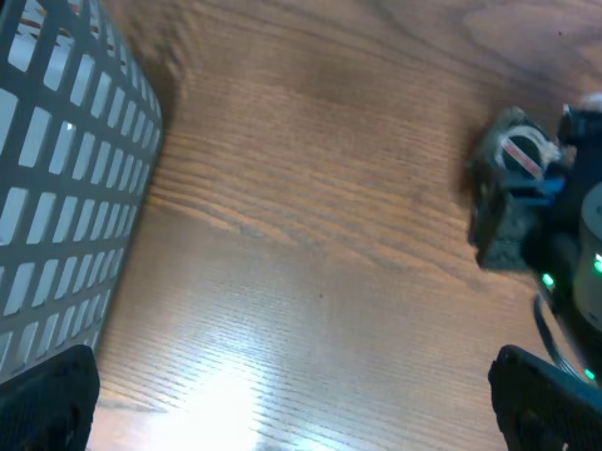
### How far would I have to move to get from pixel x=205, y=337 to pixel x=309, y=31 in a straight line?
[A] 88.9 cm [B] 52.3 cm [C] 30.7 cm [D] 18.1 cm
C

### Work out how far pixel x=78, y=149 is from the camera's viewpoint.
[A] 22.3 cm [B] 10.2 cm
A

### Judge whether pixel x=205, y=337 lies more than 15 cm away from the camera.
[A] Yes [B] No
A

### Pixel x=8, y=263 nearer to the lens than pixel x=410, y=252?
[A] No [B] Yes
B

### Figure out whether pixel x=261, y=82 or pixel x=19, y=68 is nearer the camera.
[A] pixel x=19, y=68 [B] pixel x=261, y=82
A

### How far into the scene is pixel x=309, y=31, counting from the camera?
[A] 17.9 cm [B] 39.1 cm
B

